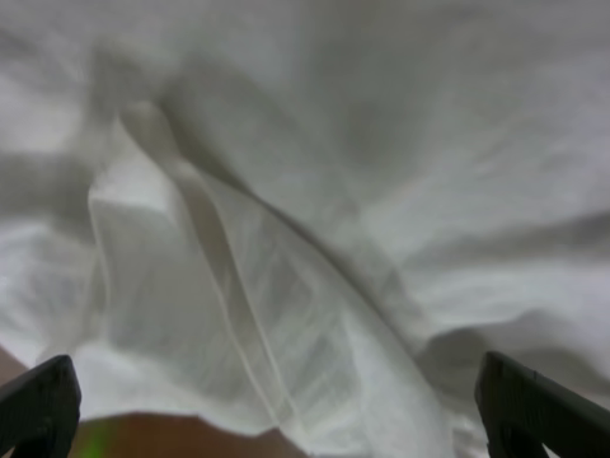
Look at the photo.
Q1. The point at (458, 322) from the point at (463, 38), distance?
(a) 2.1 centimeters
(b) 9.3 centimeters
(c) 1.0 centimeters
(d) 4.4 centimeters
A1. (b) 9.3 centimeters

Q2. Farther one, the point at (89, 68) or the point at (193, 403)?
(a) the point at (89, 68)
(b) the point at (193, 403)
A2. (b) the point at (193, 403)

Q3. what depth is the point at (601, 400) at
(a) 17.3 centimeters
(b) 8.0 centimeters
A3. (a) 17.3 centimeters

Q4. the point at (447, 149) further from lens than the point at (458, 322)
(a) Yes
(b) No
A4. (b) No

Q5. Estimate how far from the lens the point at (463, 38) is.
(a) 2.4 centimeters
(b) 4.8 centimeters
(c) 9.4 centimeters
(d) 1.2 centimeters
A5. (c) 9.4 centimeters

